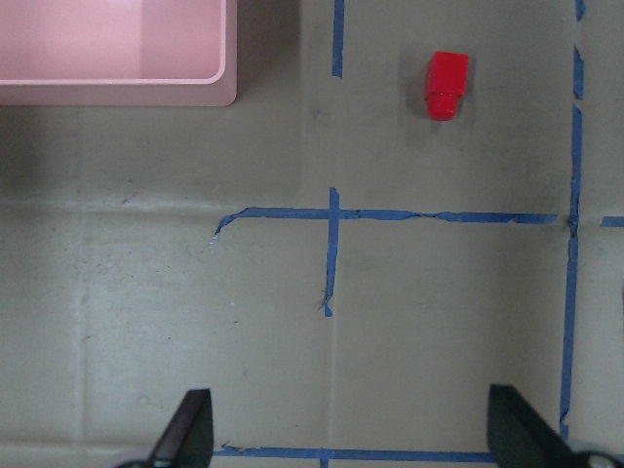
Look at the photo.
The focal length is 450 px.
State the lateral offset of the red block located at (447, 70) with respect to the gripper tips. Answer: right by 0.109 metres
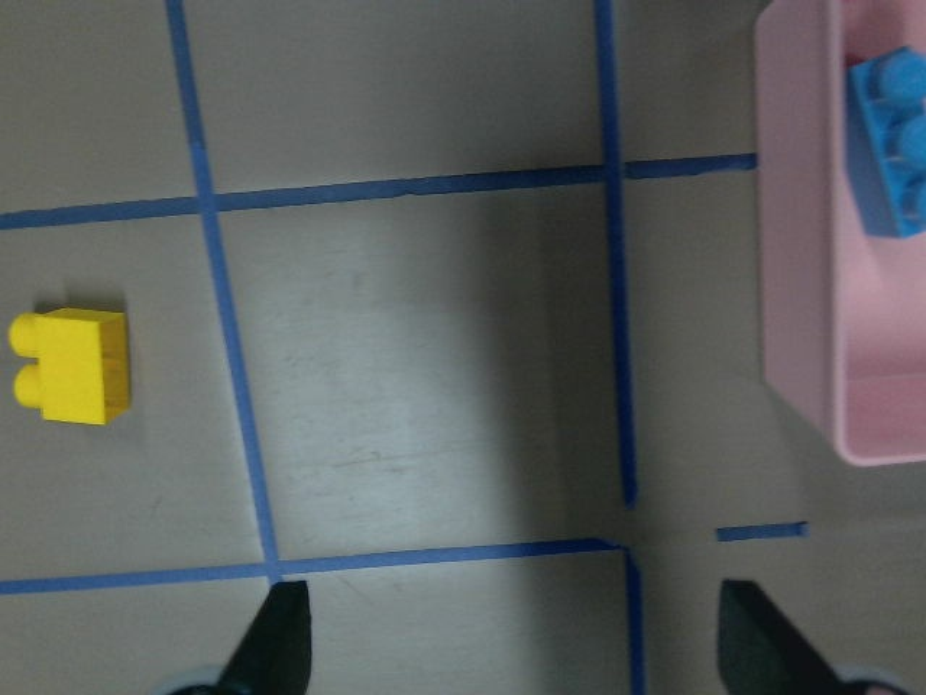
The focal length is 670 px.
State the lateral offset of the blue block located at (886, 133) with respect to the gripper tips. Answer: right by 0.201 metres
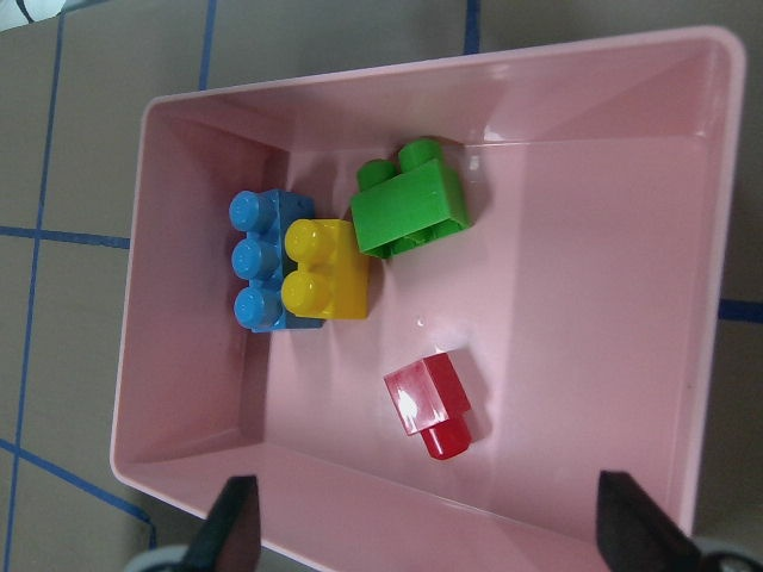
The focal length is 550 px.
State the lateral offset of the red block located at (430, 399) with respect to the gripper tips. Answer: right by 0.015 metres
